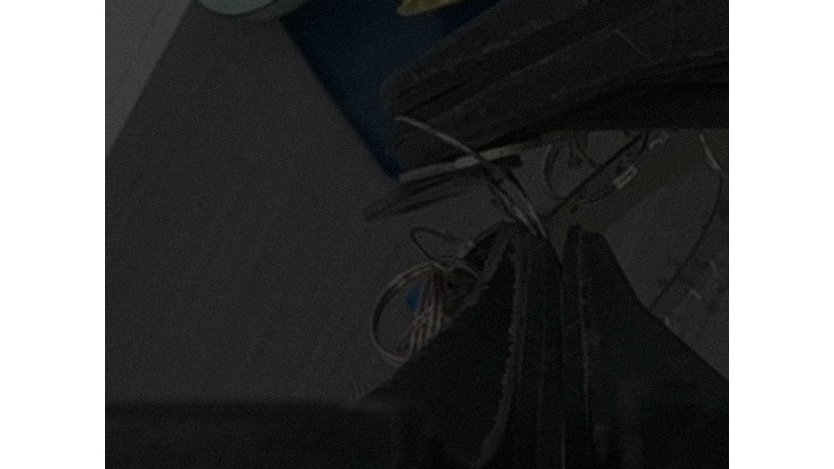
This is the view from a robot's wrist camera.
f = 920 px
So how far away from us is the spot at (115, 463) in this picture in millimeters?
36 mm.
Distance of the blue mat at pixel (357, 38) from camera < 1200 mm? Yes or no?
Yes.
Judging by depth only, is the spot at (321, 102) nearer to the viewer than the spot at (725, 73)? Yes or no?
No.
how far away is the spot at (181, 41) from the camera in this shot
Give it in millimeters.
684 mm.
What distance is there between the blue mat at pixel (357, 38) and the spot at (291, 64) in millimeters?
53 mm.
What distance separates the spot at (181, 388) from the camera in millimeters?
650 mm.
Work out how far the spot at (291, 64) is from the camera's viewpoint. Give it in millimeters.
639 mm.
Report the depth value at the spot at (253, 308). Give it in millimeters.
631 mm.
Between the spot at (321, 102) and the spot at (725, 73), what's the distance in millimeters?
506 mm.
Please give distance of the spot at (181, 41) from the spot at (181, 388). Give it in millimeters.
240 mm.
